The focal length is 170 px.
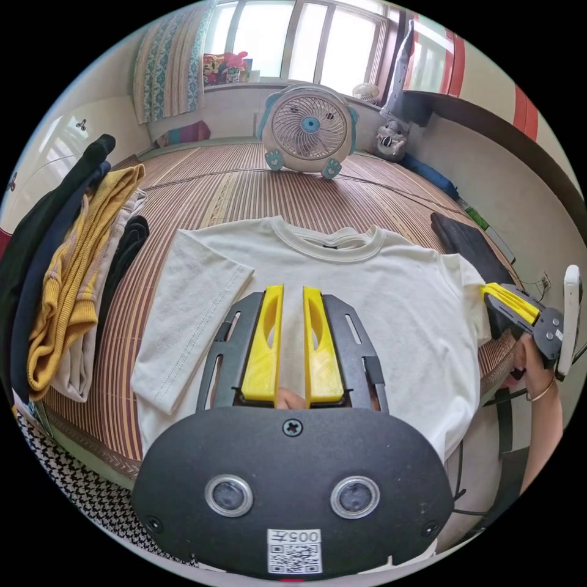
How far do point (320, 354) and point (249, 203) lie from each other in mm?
349

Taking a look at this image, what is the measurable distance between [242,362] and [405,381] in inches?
7.99

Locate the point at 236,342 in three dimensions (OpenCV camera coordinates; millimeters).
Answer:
(-29, 22, 80)

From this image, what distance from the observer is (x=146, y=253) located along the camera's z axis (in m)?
0.222

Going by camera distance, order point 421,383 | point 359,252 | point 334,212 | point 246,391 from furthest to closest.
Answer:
point 334,212, point 359,252, point 421,383, point 246,391

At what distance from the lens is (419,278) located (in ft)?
0.872

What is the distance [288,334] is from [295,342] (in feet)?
0.038

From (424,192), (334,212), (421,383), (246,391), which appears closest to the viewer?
(246,391)

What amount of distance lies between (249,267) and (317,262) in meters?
0.099

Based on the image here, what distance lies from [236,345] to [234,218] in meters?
0.283

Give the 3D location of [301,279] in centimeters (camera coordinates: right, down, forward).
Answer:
(0.9, -2.5, 23.1)

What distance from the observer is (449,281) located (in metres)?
0.277

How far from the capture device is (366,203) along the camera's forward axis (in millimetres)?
399

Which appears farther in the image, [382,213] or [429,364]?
[382,213]

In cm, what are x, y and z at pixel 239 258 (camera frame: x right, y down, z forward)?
(-7.9, -5.5, 23.5)

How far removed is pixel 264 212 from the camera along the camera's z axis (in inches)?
12.28

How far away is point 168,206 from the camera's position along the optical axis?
308 millimetres

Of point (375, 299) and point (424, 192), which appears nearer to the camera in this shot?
point (375, 299)

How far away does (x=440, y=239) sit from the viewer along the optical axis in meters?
0.359

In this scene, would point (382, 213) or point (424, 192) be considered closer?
point (382, 213)

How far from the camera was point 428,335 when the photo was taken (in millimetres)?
204

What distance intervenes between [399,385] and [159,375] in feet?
0.887

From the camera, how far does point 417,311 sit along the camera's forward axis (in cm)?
22.6
